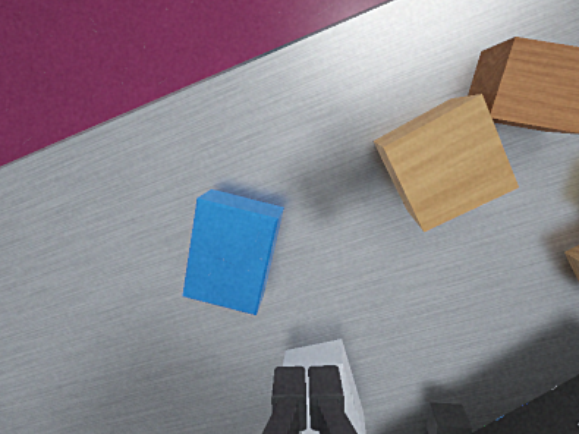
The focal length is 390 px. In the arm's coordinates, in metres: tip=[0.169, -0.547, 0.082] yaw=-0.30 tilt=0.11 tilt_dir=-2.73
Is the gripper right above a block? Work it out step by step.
Block: at (230, 251)
Where the gripper would land: (318, 261)
Gap right in the picture ≈ -0.050 m
Gap up in the picture ≈ 0.018 m
Picture right, in the arm's axes = (cos(yaw), sin(yaw)) = (cos(-0.30), sin(-0.30)) = (0.955, -0.296)
Picture up, in the arm's axes = (-sin(yaw), cos(yaw)) = (0.296, 0.955)
Move = gap right × picture right + gap up × picture up = -0.050 × (0.955, -0.296) + 0.018 × (0.296, 0.955) = (-0.042, 0.032) m
New position = tip + move = (0.169, -0.547) + (-0.042, 0.032) = (0.127, -0.515) m
Length of the move = √((-0.042)² + 0.032²) = 0.053 m
Lined up (within 0.02 m)? 0.053 ≥ 0.02, so no
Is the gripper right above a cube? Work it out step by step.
Cube: at (447, 162)
Where the gripper would land: (318, 261)
Gap right in the picture ≈ 0.063 m
Gap up in the picture ≈ 0.067 m
Picture right, in the arm's axes = (cos(yaw), sin(yaw)) = (cos(-0.30), sin(-0.30)) = (0.955, -0.296)
Picture up, in the arm's axes = (-sin(yaw), cos(yaw)) = (0.296, 0.955)
Move = gap right × picture right + gap up × picture up = 0.063 × (0.955, -0.296) + 0.067 × (0.296, 0.955) = (0.080, 0.045) m
New position = tip + move = (0.169, -0.547) + (0.080, 0.045) = (0.249, -0.502) m
Length of the move = √(0.080² + 0.045²) = 0.092 m
Lined up (within 0.02 m)? 0.092 ≥ 0.02, so no
